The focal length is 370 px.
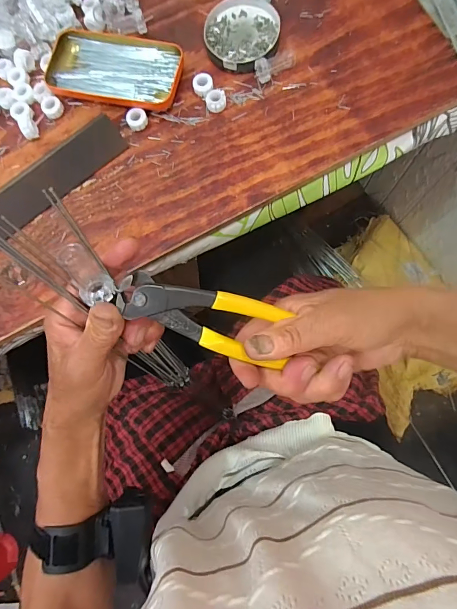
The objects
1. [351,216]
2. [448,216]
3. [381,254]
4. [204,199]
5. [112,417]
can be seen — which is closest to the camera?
[204,199]

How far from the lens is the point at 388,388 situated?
91.3 centimetres

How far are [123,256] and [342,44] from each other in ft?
1.171

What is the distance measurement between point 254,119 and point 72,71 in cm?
21.6

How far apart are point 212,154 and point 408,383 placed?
0.746 m

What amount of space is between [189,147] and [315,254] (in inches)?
26.50

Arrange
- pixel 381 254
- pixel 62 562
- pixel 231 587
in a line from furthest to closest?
pixel 381 254
pixel 62 562
pixel 231 587

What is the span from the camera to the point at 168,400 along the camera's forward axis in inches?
20.36

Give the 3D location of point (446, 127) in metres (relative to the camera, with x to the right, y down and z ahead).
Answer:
(0.245, -0.199, 0.415)

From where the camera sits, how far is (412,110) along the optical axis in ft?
1.277

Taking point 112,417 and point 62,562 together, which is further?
point 112,417

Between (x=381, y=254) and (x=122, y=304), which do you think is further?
(x=381, y=254)

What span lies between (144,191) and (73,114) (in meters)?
0.131

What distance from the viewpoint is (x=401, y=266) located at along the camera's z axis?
982 mm

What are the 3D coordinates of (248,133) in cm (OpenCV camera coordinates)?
(2.2, -18.5, 40.0)

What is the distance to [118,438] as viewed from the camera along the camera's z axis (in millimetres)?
491

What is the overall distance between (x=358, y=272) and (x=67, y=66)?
2.699 ft

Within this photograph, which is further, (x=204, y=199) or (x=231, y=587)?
(x=204, y=199)

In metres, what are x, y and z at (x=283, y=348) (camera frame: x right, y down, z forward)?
(0.036, 0.029, 0.245)

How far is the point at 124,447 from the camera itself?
1.575 feet

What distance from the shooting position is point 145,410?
494 millimetres

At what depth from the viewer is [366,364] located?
0.907 feet

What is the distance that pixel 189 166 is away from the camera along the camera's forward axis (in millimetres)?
398
